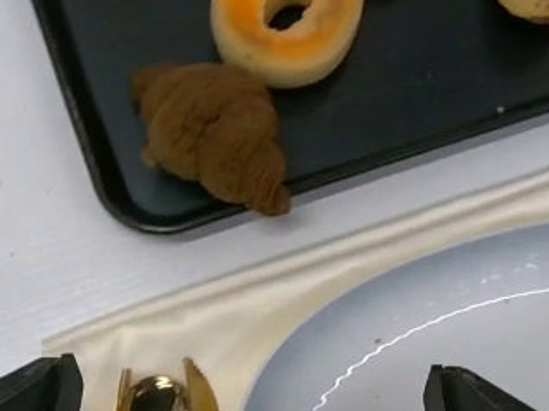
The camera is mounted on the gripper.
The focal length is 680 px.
The black tray is at a depth of 41 centimeters.
The true width of the bread is 7 centimeters.
The z-distance from the camera to the bread is 33 centimeters.
